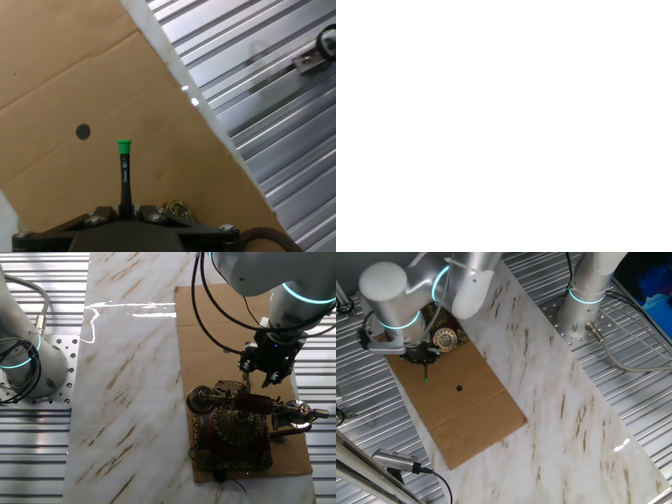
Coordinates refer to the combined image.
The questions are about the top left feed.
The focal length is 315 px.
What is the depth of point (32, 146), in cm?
43.9
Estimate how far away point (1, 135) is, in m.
0.437
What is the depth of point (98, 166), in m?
0.443
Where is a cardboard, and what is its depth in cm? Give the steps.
Position in the image: (45, 84)
Opposite edges: (11, 203), (178, 84)
Apparent size = √((178 − 11)² + (203 − 84)²) = 205 px
True size ≈ 28.8 cm
Depth = focal length × true size / apparent size = 315 × 28.8 / 205 = 44.3 cm
